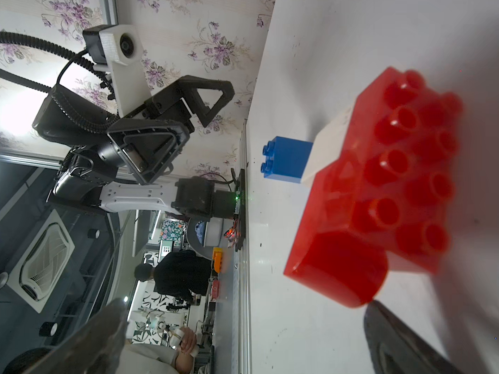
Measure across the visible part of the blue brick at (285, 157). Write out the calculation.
Actual size ≈ 3.3 cm
Opposite edges: (281, 180), (289, 138)
Apparent size = √((289 − 281)² + (180 − 138)²) = 43 px
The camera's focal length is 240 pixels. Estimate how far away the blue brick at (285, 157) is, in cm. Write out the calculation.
Depth = focal length × actual size ÷ apparent size = 240 × 3.3 ÷ 43 = 18.4 cm
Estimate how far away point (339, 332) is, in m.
0.141
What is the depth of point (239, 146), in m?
0.855
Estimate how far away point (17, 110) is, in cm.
84.7
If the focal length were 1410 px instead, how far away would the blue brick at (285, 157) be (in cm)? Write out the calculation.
Depth = focal length × actual size ÷ apparent size = 1410 × 3.3 ÷ 43 = 108.2 cm
